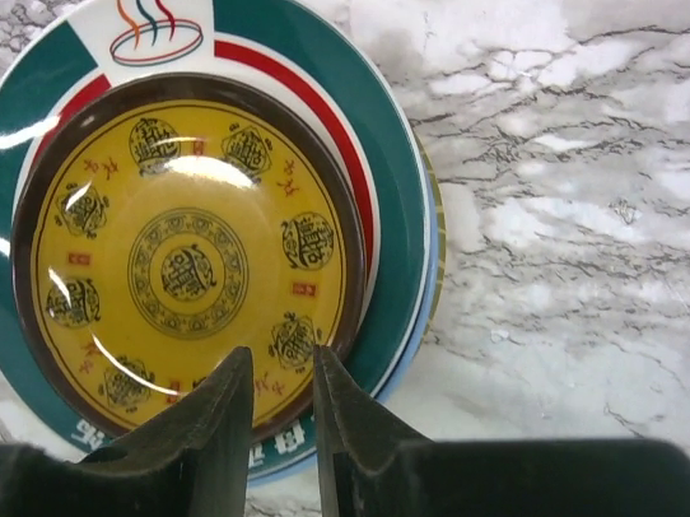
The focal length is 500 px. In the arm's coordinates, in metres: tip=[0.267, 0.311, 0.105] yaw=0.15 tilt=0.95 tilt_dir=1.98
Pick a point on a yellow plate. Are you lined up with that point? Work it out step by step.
Yellow plate: pixel (190, 271)
Going straight down, the gripper lands at: (354, 340)
Gap right in the image ≈ -0.058 m
Gap up in the image ≈ 0.030 m
Image right, in the arm's axes = (cos(yaw), sin(yaw)) = (cos(0.15), sin(0.15)) = (0.989, 0.149)
Image up, in the arm's axes = (-sin(yaw), cos(yaw)) = (-0.149, 0.989)
Move = gap right × image right + gap up × image up = -0.058 × (0.989, 0.149) + 0.030 × (-0.149, 0.989) = (-0.062, 0.021) m
Target = tip + move = (0.267, 0.311) + (-0.062, 0.021) = (0.205, 0.332) m
Length of the move = √((-0.062)² + 0.021²) = 0.065 m
Lined up (within 0.02 m)? 0.065 ≥ 0.02, so no
